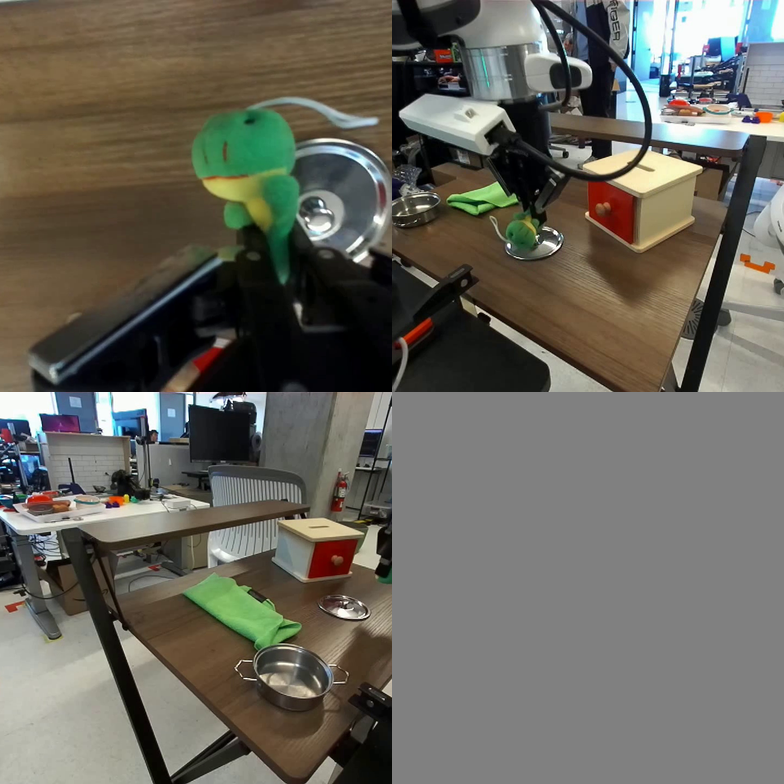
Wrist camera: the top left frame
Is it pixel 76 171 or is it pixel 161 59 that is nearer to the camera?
pixel 161 59

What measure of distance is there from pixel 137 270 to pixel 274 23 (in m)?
0.17

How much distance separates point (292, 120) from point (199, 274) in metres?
0.13

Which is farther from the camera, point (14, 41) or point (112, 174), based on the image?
point (112, 174)

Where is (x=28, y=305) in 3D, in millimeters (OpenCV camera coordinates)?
(-114, 75, 276)

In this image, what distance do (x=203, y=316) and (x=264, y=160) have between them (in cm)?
6.0

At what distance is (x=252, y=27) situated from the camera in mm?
197

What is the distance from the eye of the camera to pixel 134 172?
0.23 metres

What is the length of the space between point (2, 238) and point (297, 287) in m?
0.19

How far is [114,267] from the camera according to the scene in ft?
0.86

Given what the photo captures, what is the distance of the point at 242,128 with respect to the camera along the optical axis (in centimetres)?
14.6

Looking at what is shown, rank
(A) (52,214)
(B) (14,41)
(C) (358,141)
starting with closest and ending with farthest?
(B) (14,41) < (C) (358,141) < (A) (52,214)

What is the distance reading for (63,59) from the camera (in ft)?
0.67

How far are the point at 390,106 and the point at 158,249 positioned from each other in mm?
158

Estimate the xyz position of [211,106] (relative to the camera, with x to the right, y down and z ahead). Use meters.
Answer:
(0.008, -0.048, 0.214)

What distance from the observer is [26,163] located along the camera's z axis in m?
0.23

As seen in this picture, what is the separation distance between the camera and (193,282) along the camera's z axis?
0.368ft

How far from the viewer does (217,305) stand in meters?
0.12

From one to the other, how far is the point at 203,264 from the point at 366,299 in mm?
46

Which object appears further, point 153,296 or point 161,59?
point 161,59

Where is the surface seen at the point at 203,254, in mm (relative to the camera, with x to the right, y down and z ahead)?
(2, 18, 125)

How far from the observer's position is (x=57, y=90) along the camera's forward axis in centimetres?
21.1

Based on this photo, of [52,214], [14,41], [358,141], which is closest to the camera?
[14,41]
